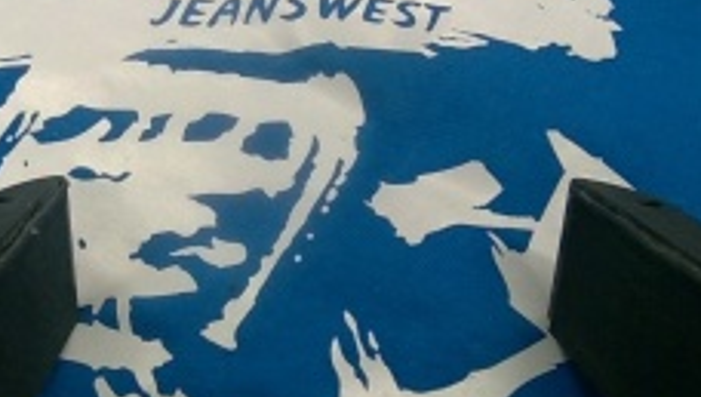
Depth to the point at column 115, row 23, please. 136 mm, roughly.
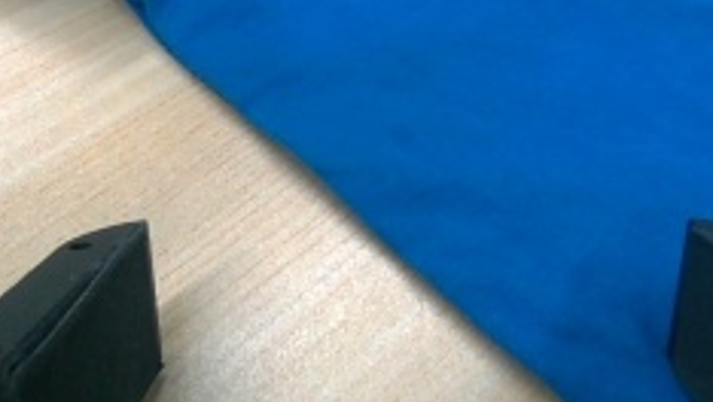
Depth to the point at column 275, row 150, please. 122 mm, roughly.
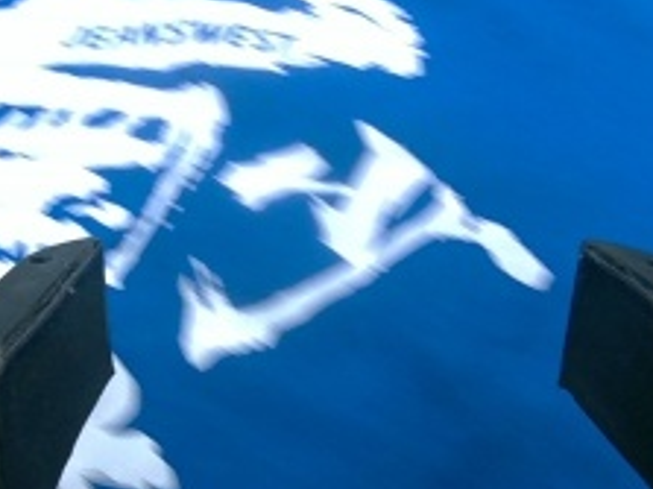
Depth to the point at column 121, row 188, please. 131 mm, roughly.
